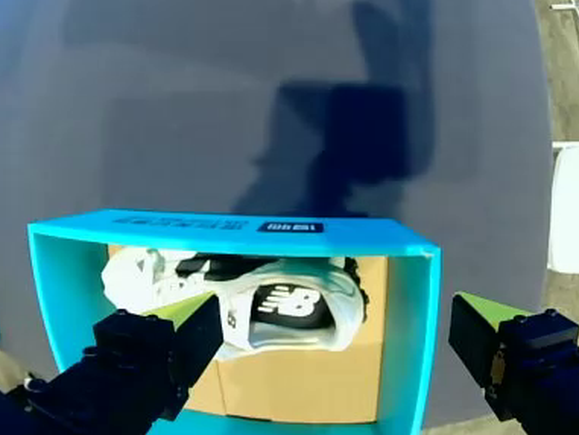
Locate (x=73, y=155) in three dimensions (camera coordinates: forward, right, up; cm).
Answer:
(37.7, -31.1, 7.4)

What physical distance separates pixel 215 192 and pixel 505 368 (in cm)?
33.8

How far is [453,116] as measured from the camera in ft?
1.08

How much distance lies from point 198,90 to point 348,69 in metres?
0.18

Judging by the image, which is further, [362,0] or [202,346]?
[362,0]

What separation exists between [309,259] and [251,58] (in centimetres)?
23.5

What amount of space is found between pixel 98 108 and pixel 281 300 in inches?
13.48

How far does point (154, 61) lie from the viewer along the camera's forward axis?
35.1cm

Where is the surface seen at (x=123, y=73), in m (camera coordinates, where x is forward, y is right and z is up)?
(0.357, -0.228, 0.179)

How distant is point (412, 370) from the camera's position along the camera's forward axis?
251mm

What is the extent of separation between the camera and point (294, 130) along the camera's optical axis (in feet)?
1.14

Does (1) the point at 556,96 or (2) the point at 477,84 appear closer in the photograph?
(2) the point at 477,84

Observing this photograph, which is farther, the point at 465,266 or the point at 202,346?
the point at 465,266

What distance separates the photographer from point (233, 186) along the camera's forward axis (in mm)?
360

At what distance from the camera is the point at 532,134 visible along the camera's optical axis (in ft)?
1.05

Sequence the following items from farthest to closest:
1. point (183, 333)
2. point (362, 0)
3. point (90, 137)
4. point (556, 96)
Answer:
point (556, 96) > point (90, 137) > point (362, 0) > point (183, 333)

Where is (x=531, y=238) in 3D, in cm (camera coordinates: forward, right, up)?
(33.8, 31.5, -3.8)

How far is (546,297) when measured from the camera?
1.10m

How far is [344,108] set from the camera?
1.112ft

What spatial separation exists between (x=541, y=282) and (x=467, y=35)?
1.172 ft

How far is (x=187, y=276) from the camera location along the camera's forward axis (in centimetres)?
29.1

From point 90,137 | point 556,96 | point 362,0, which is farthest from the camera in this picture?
point 556,96

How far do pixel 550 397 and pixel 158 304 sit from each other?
317 mm
